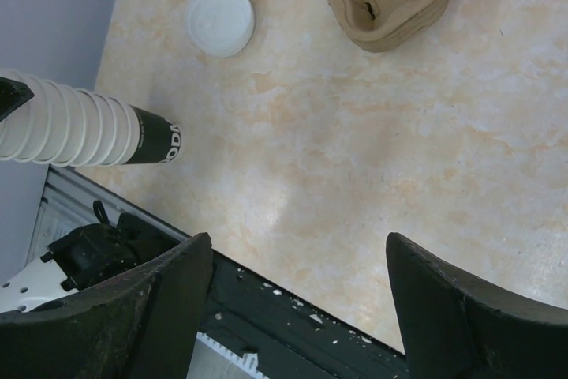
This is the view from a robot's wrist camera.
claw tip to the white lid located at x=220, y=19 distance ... 409mm.
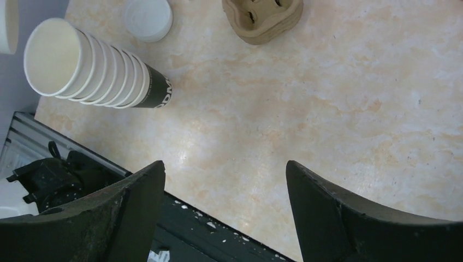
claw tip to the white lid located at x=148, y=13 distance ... 419mm.
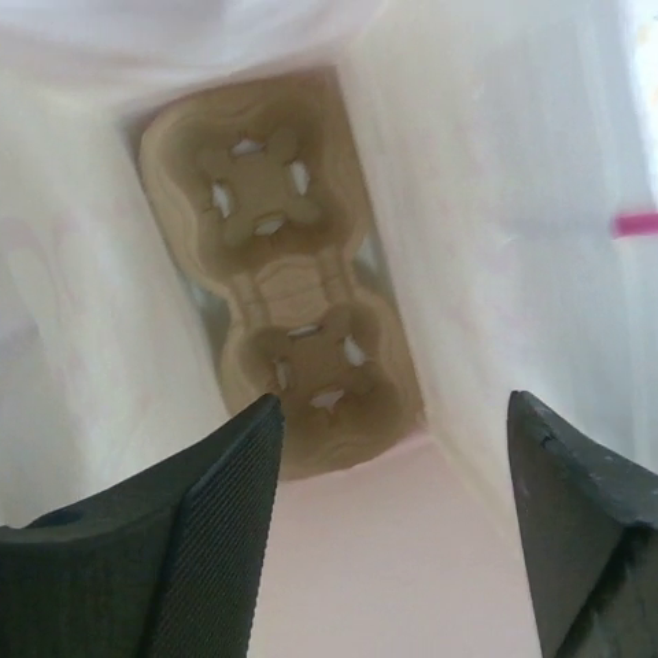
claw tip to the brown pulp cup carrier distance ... 237mm.
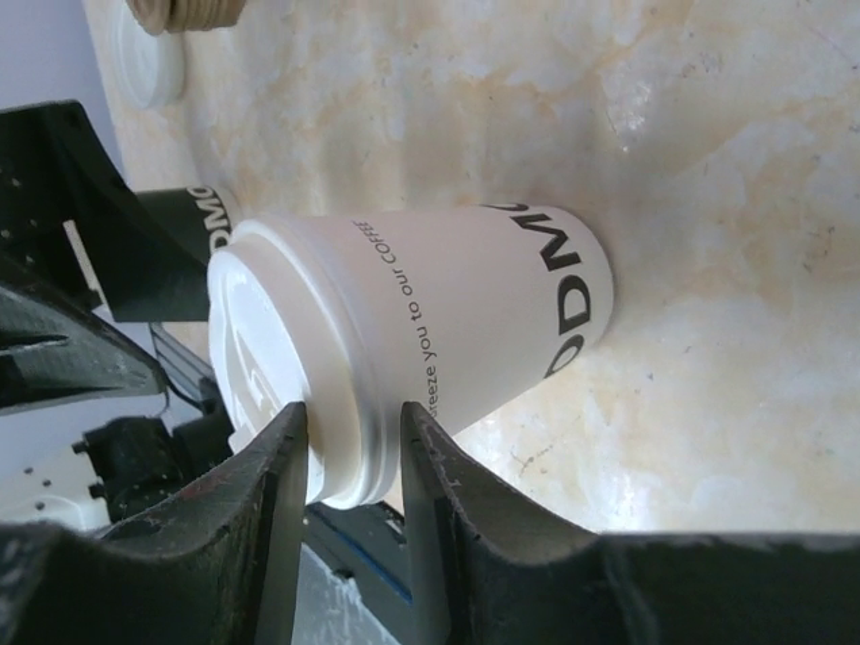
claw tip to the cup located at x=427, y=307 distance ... 32mm.
